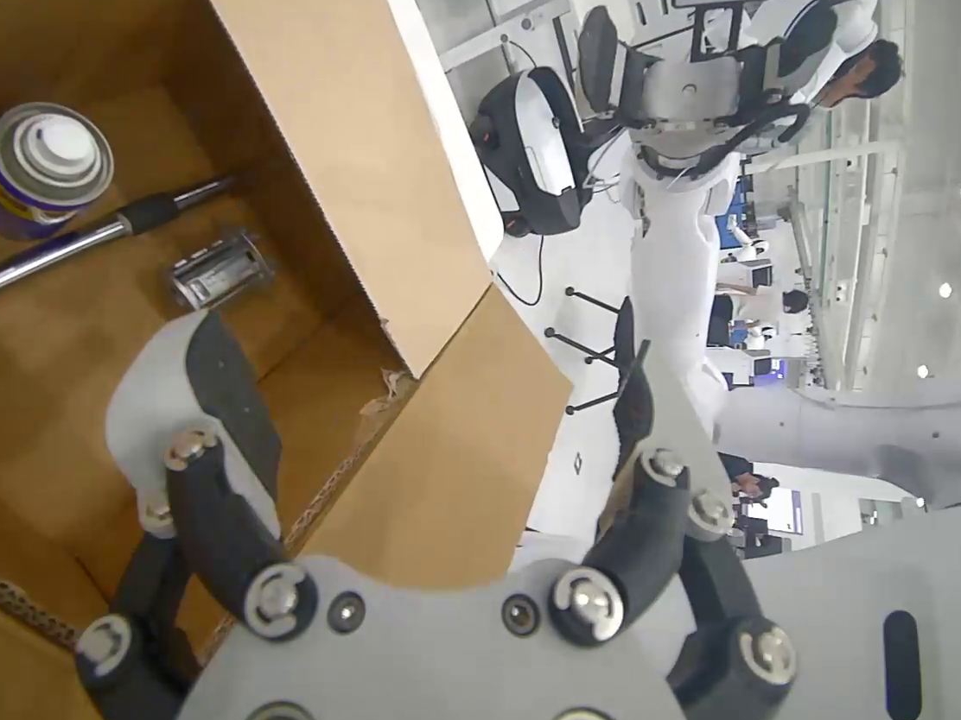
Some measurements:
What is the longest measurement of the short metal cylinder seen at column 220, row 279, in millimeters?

~60mm

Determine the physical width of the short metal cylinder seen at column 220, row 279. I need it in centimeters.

~3.6cm

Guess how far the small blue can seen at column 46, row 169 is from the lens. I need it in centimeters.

~17.8cm

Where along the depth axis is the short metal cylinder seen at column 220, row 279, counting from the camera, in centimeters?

~27.8cm

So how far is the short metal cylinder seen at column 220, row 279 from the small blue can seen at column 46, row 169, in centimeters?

~11.2cm

